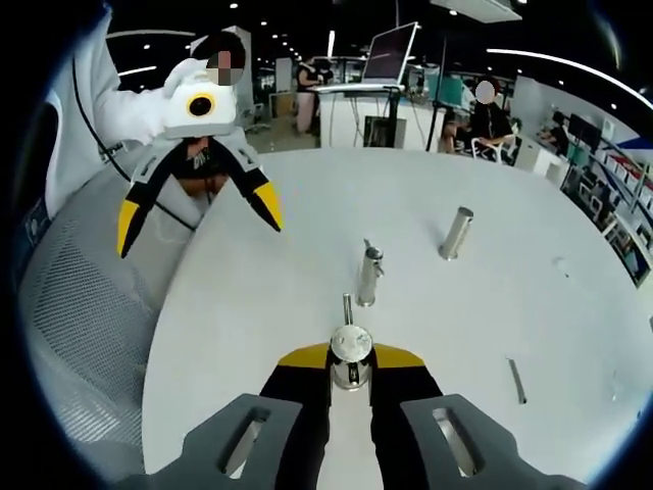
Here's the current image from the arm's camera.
The segment joining the surface at column 398, row 170 and the surface at column 405, row 177 has a length of 32 millimetres.
Comparing the surface at column 398, row 170 with the surface at column 350, row 95, the object at greater depth is the surface at column 350, row 95.
For the surface at column 319, row 214 versus the surface at column 372, row 278, the deeper object is the surface at column 319, row 214.
The camera is separated from the surface at column 405, row 177 by 393 millimetres.
From the surface at column 372, row 278 to the surface at column 319, row 214 it is 157 millimetres.
The distance between the lens and the surface at column 436, row 132 is 1712 millimetres.
